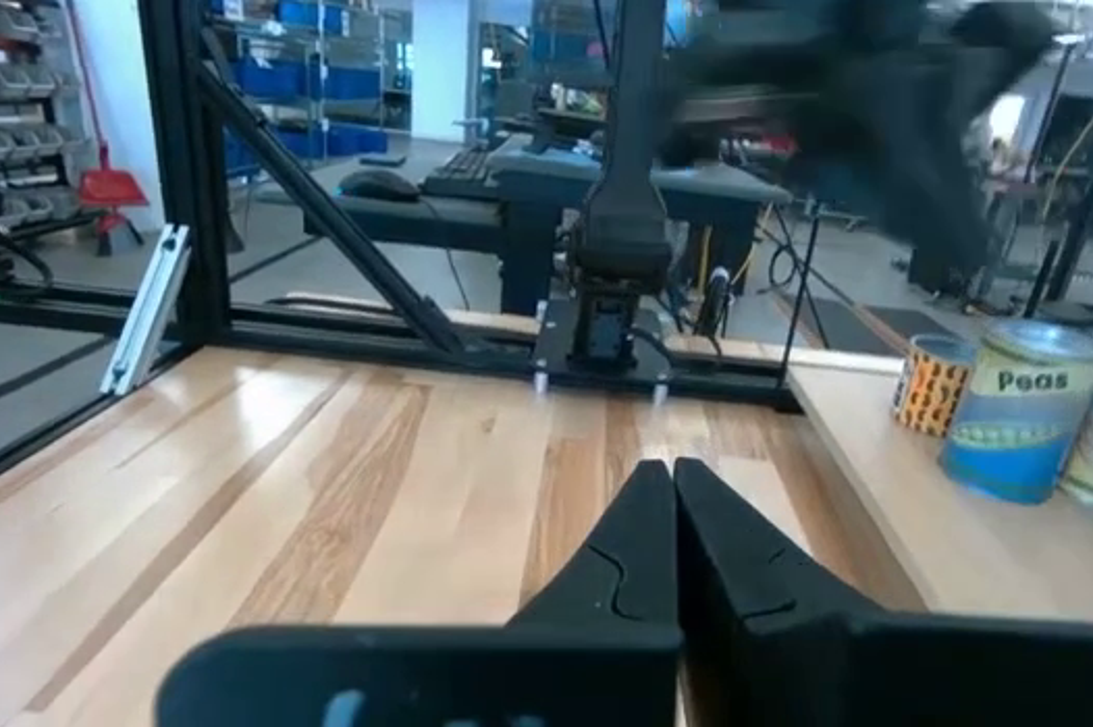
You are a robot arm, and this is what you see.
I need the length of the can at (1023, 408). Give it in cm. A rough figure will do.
11 centimeters
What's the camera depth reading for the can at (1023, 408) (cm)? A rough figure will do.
40 centimeters
